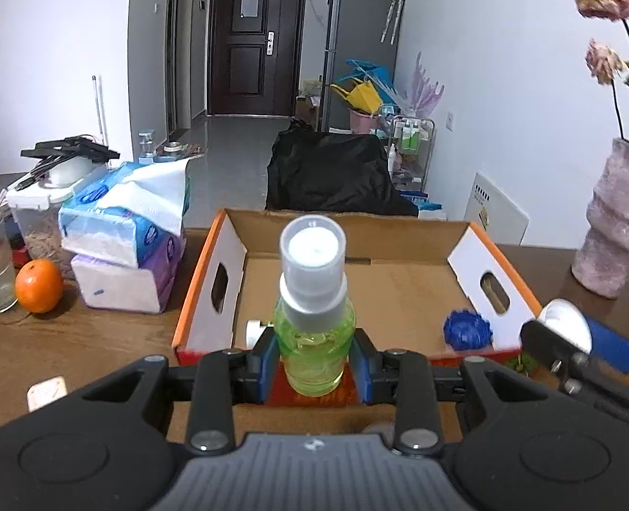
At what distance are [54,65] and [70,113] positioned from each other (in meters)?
0.427

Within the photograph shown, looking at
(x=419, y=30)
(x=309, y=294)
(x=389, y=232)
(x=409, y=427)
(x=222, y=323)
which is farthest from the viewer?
(x=419, y=30)

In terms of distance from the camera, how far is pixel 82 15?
171.8cm

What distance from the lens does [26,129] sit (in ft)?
6.896

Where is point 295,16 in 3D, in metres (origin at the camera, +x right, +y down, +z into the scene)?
(-0.233, -2.922, 3.684)

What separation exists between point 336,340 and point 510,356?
0.219 metres

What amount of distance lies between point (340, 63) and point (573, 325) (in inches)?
111.66

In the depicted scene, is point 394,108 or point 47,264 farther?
point 394,108

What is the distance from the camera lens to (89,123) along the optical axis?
7.173 ft

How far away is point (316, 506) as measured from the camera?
4.4cm

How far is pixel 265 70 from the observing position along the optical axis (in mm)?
4053

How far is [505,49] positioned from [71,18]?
273.4 centimetres

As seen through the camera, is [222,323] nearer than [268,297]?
Yes

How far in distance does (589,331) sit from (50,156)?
0.524m

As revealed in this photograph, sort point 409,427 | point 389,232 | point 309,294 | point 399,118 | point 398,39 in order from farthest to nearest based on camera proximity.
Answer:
point 398,39, point 399,118, point 389,232, point 309,294, point 409,427

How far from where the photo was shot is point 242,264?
42.8cm

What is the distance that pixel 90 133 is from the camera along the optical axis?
2.227 m

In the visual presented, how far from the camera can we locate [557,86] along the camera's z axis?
840mm

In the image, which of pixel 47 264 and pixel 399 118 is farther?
pixel 399 118

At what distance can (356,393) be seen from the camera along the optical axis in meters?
0.275

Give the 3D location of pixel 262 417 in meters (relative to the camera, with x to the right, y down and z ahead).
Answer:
(-0.043, 0.134, 0.274)

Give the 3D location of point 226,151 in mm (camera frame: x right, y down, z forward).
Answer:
(-806, -948, 3116)

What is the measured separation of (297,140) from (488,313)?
47.40 inches
